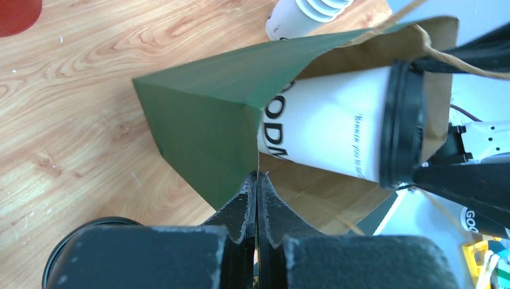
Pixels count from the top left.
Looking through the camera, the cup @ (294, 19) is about 40.8 centimeters away.
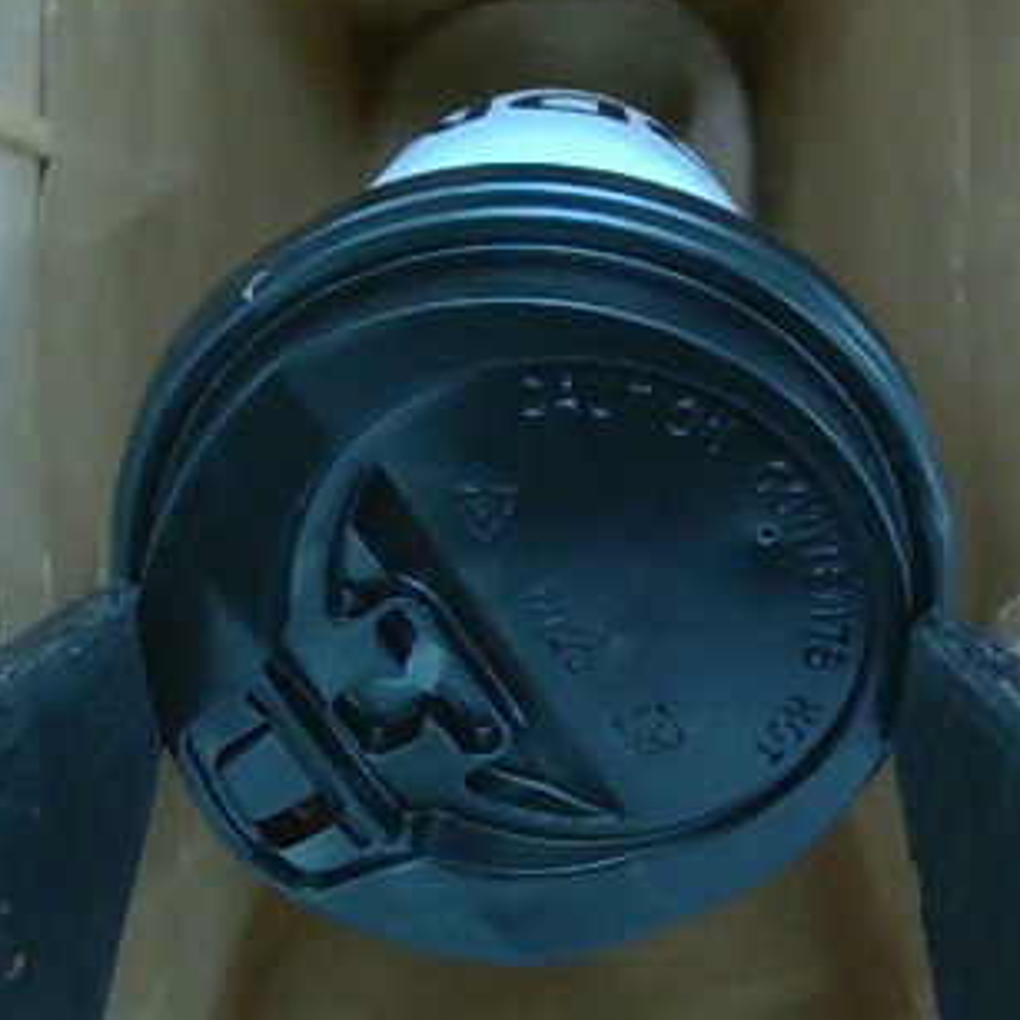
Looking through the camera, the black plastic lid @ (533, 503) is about 13.3 centimeters away.
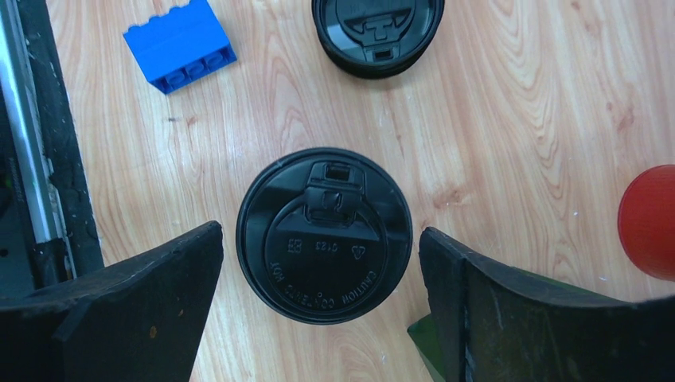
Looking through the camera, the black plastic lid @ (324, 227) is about 16.2 centimeters away.
